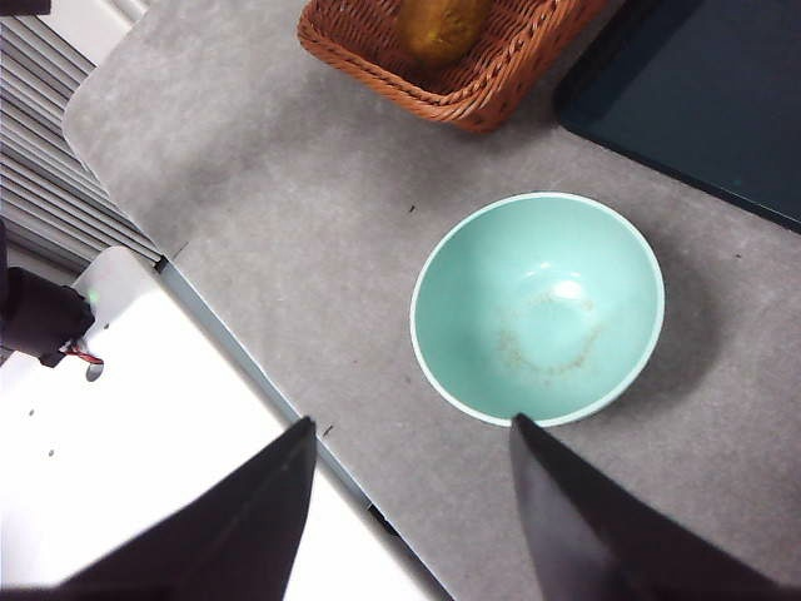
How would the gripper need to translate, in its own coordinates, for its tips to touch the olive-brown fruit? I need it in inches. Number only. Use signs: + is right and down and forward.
+0.8, -4.1, +12.5
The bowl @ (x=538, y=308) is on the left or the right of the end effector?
right
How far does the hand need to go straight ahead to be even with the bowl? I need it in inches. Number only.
7.6
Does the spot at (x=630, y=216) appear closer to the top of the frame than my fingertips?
yes
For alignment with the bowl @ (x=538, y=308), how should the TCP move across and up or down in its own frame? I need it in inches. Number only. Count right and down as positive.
+2.9, +1.9
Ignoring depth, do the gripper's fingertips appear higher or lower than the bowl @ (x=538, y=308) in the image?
lower
